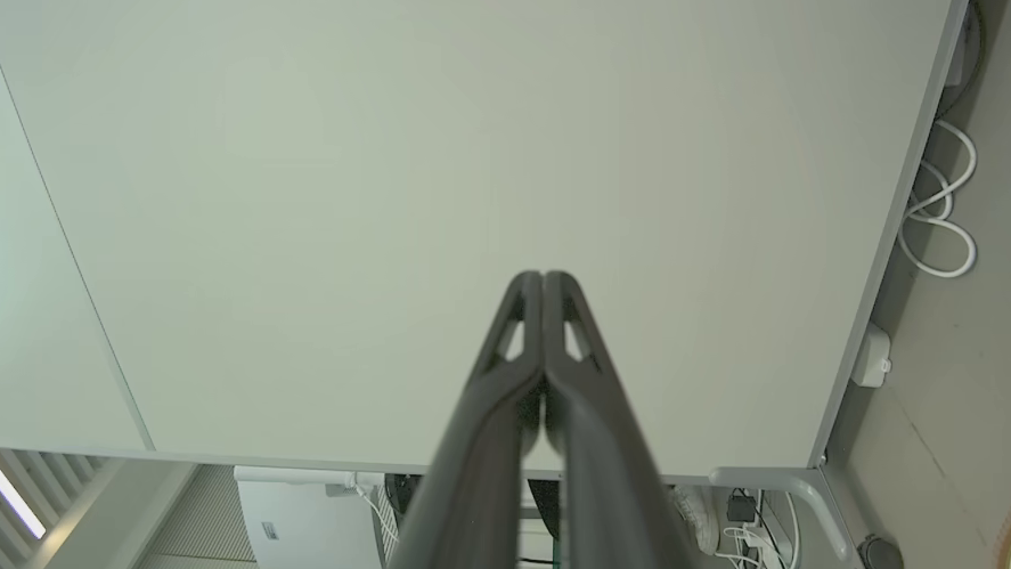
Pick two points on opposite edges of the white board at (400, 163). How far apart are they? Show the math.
Actual span ~ 114.9 cm
Edge pixels: (41, 163), (906, 163)
Apparent span = 906 - 41 = 865 px
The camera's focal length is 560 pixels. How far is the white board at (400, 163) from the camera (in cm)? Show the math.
Depth = focal length * actual span / apparent span = 560 * 114.9 / 865 = 74.4 cm
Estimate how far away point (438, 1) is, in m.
0.637
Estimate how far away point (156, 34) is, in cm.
65.5
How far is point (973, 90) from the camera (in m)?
0.692
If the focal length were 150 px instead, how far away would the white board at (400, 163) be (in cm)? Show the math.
Depth = focal length * actual span / apparent span = 150 * 114.9 / 865 = 19.9 cm
